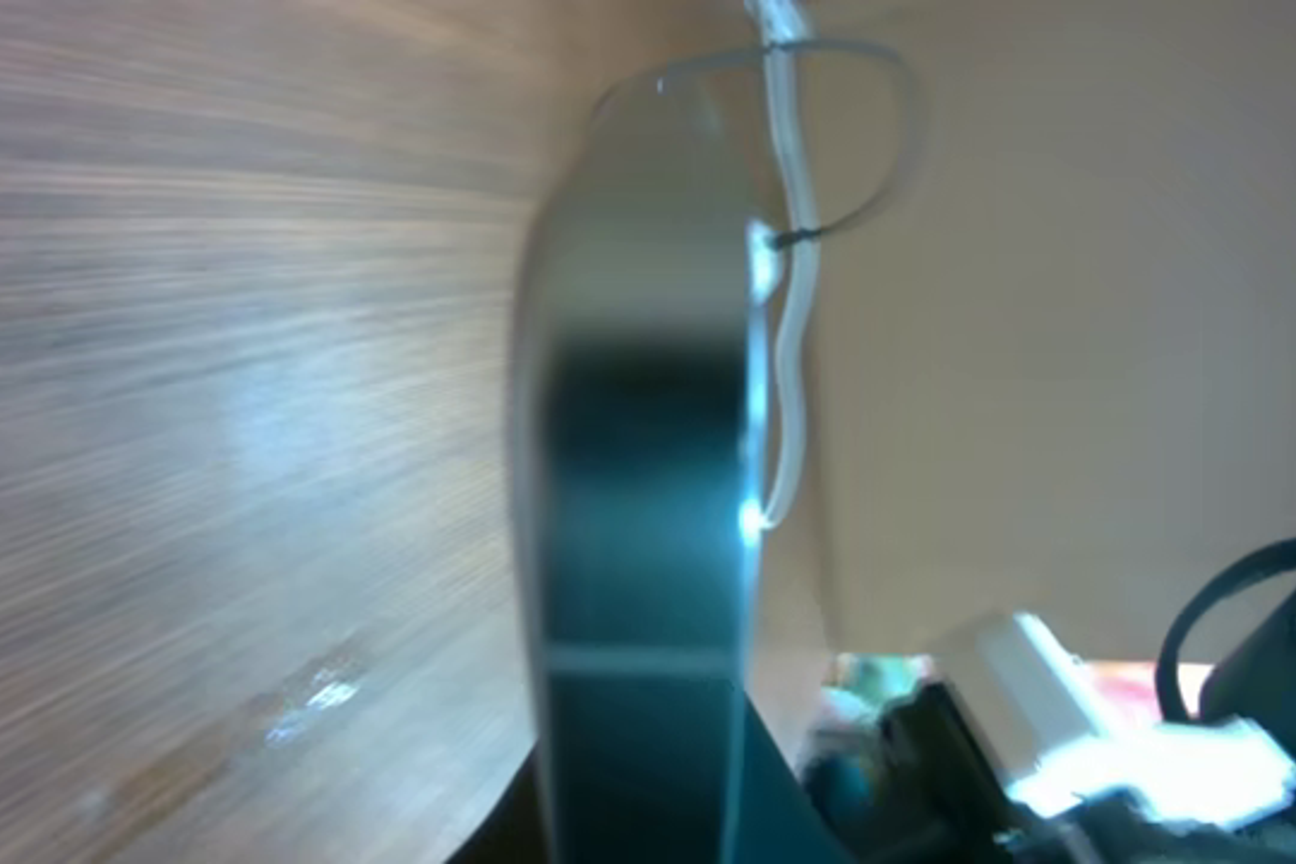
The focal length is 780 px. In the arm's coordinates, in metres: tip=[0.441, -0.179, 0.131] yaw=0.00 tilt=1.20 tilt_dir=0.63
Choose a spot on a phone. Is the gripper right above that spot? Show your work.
Phone: pixel (637, 553)
Where the gripper would land: (8, 629)
Error right in the image ≈ -0.043 m (measured in the arm's xy plane; from this camera angle, the point appears right of the landing spot)
Error up in the image ≈ 0.020 m
Image right, in the arm's axes = (cos(yaw), sin(yaw)) = (cos(0.00), sin(0.00)) = (1.000, 0.000)
Image up, in the arm's axes = (-sin(yaw), cos(yaw)) = (0.000, 1.000)
Move = error right × image right + error up × image up = -0.043 × (1.000, 0.000) + 0.020 × (0.000, 1.000) = (-0.043, 0.020) m
Target = tip + move = (0.441, -0.179) + (-0.043, 0.020) = (0.398, -0.159) m
Distance to move = √((-0.043)² + 0.020²) = 0.047 m
Lined up (within 0.02 m)? 0.047 ≥ 0.02, so no
